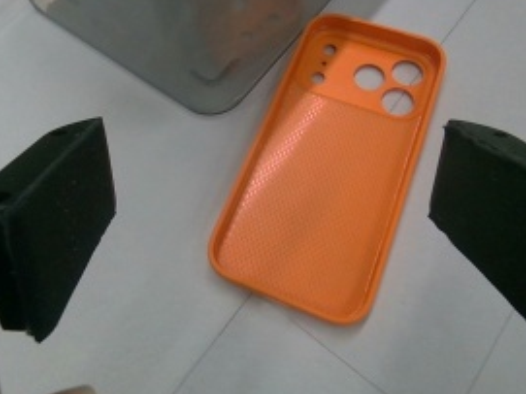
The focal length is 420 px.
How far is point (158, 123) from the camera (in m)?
0.227
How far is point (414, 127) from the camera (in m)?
0.213
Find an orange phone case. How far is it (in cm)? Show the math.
Position in the image: (305, 226)
Edges: (256, 139), (407, 189)
Apparent span = sqrt((407 - 256)**2 + (189 - 139)**2) = 159 px
True span ~ 7.6 cm
Distance from the camera = focal length * true span / apparent span = 420 * 7.6 / 159 = 20.1 cm
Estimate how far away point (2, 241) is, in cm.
6.8
